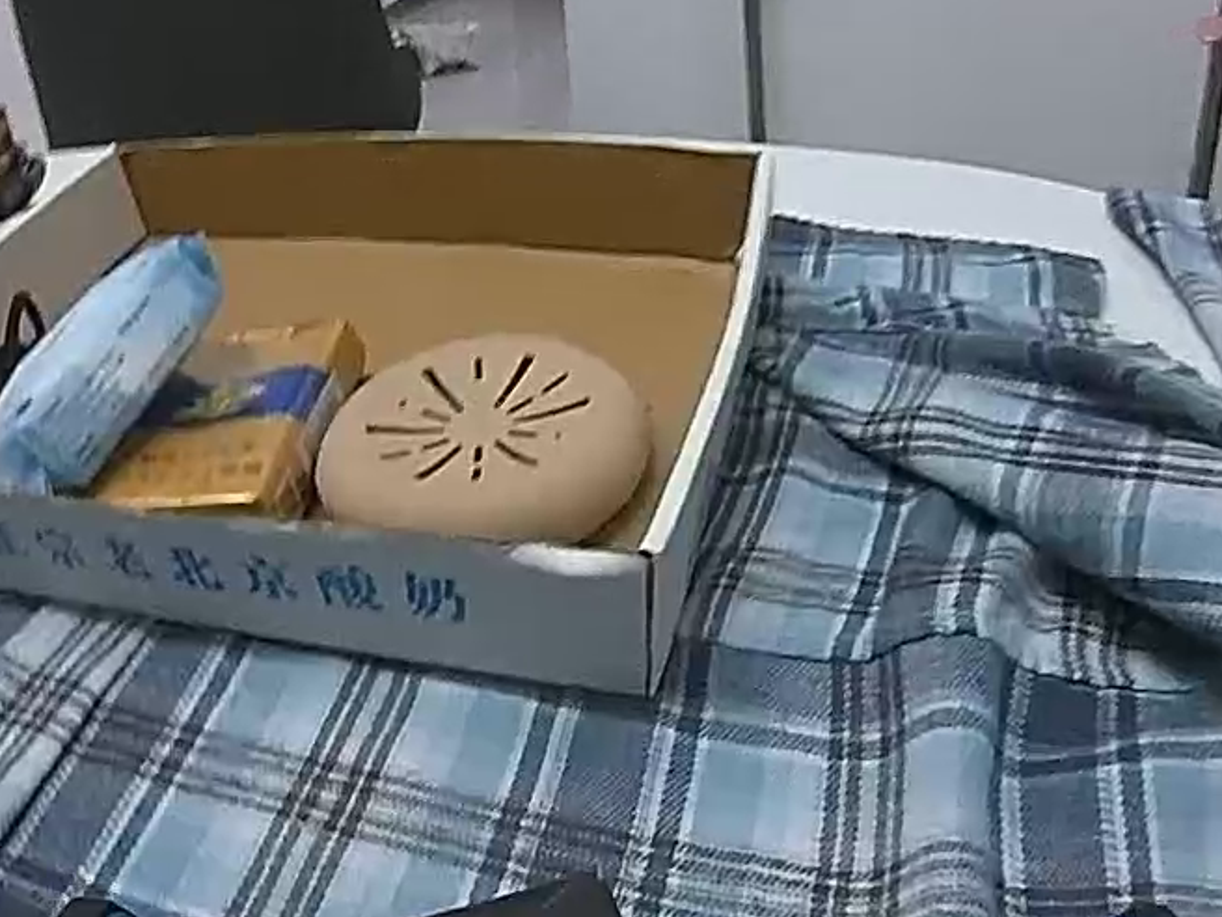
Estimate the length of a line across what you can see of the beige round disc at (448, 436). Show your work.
Physical size ≈ 7.8 cm
Endpoints: (329, 432), (651, 443)
Size in the image = √((651 - 329)² + (443 - 432)²) = 322 px
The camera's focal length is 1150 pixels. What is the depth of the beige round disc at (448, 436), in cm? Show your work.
Depth = focal length × physical size / size in the image = 1150 × 7.8 / 322 = 27.9 cm
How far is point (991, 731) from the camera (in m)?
0.211
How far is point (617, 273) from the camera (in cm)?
35.4
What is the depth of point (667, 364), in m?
0.316
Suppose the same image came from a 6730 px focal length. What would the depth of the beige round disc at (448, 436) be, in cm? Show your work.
Depth = focal length × physical size / size in the image = 6730 × 7.8 / 322 = 163.0 cm
